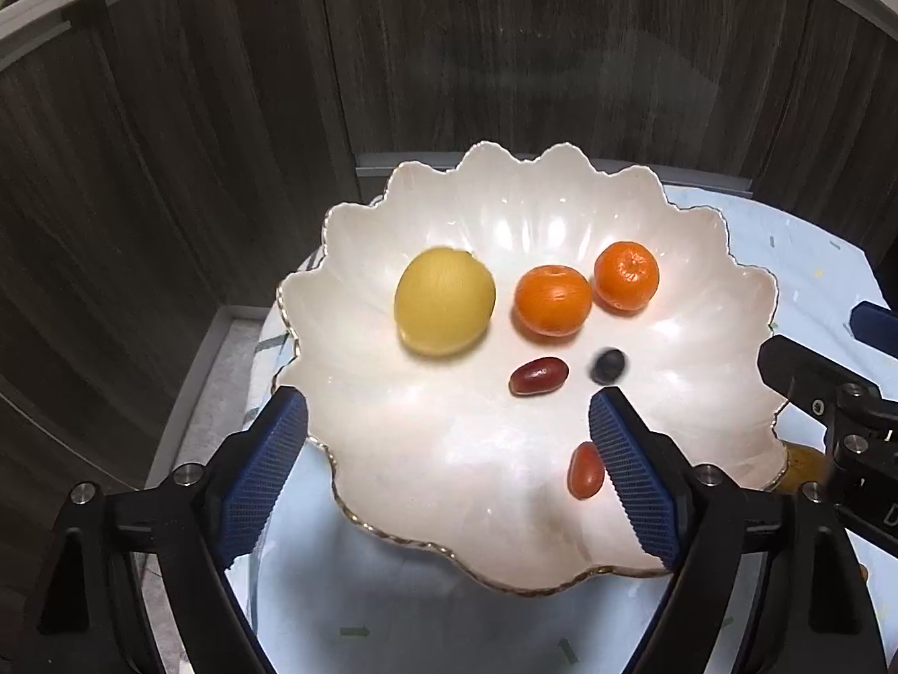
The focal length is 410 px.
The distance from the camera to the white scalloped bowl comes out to 197 mm.
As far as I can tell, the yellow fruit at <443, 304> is 209 mm from the camera.
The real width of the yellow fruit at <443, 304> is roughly 52 mm.
